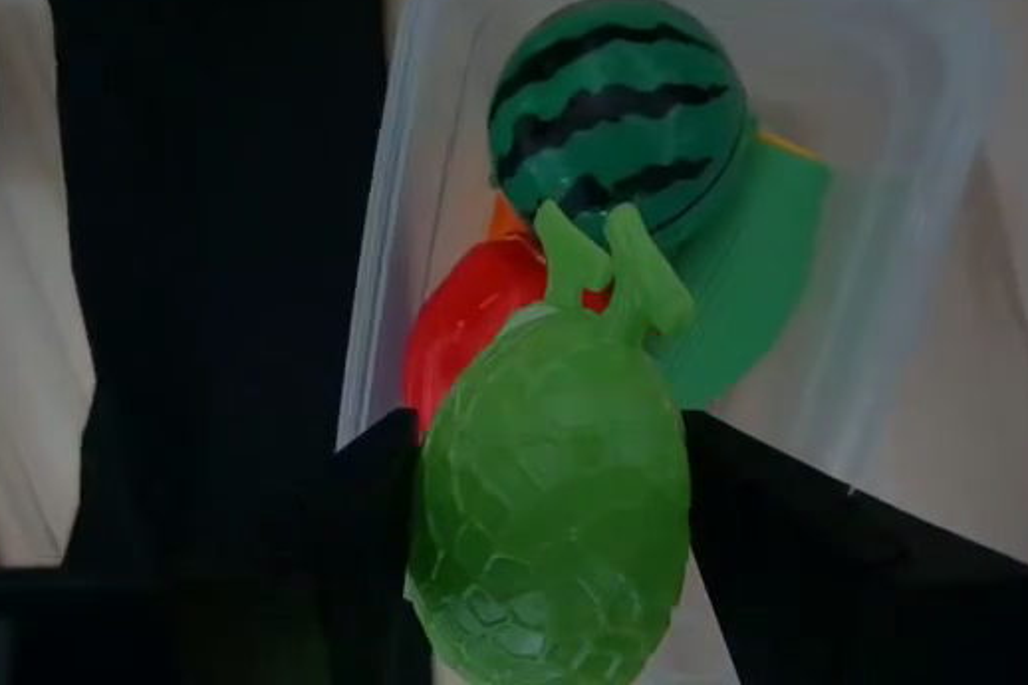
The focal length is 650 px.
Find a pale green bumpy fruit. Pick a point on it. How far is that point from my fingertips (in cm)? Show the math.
Where the fingertips would meet: at (546, 445), depth: about 11.0 cm
Pale green bumpy fruit: at (550, 527), depth: about 7.9 cm
Forward = object depth - fingertip depth = 7.9 - 11.0 = -3.1 cm
Right of the fingertips: about -0.2 cm
Down from the fingertips: about 0.5 cm
Total distance = sqrt(forward^2 + right^2 + down^2) = sqrt((-3.1)^2 + (-0.2)^2 + 0.5^2) = 3.1 cm
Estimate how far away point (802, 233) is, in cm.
17.4
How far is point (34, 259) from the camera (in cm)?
31.8
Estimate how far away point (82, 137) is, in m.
0.280
